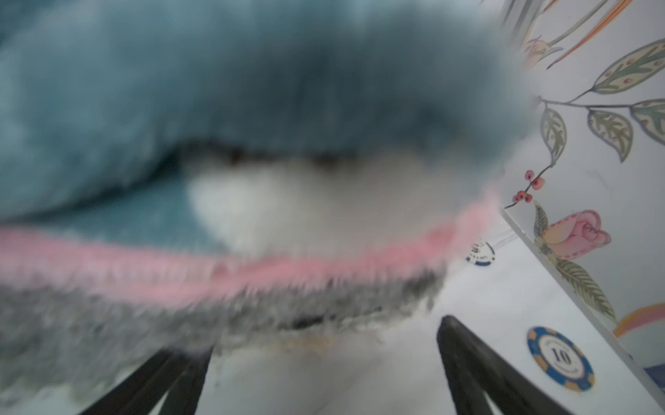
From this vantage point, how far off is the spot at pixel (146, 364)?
about 7 cm

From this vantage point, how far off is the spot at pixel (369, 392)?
about 15 cm

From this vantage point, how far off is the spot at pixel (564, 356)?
about 18 cm

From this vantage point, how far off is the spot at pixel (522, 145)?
about 37 cm

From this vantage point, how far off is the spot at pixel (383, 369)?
about 16 cm

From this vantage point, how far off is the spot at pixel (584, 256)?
about 28 cm

